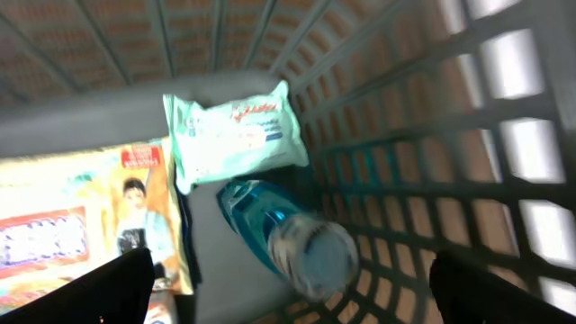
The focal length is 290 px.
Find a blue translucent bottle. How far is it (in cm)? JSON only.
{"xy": [309, 261], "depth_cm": 11.9}
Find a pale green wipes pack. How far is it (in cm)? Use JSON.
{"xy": [235, 139], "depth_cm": 24.9}
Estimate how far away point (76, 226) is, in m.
0.213
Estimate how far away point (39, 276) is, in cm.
20.1
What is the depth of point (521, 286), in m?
0.134
